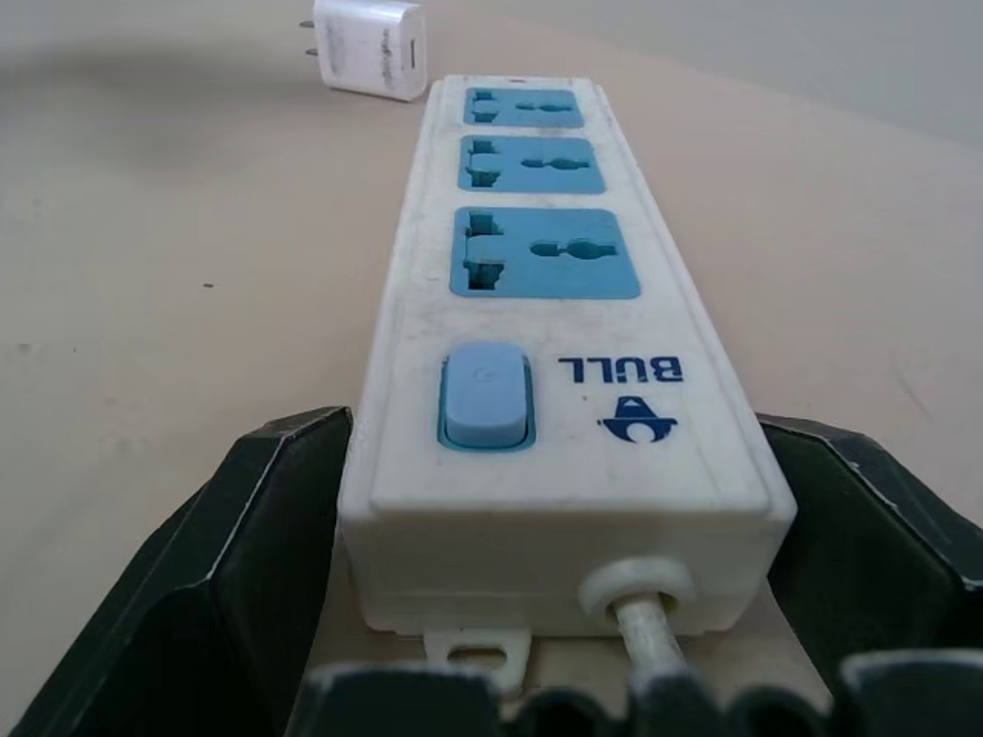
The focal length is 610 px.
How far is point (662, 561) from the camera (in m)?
0.07
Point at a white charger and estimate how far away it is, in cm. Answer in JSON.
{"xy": [367, 49], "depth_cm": 26.8}
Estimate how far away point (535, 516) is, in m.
0.07
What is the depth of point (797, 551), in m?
0.08
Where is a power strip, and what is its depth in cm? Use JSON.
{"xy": [553, 383], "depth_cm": 8.3}
